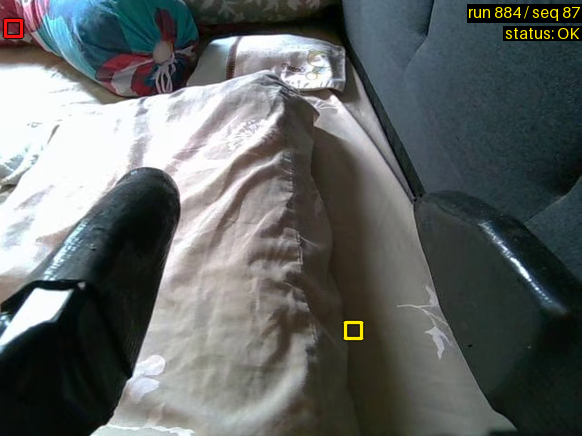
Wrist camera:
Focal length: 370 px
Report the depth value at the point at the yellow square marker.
roughly 35.1 cm
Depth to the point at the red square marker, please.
roughly 83.8 cm
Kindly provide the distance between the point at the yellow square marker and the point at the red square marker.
roughly 101.8 cm
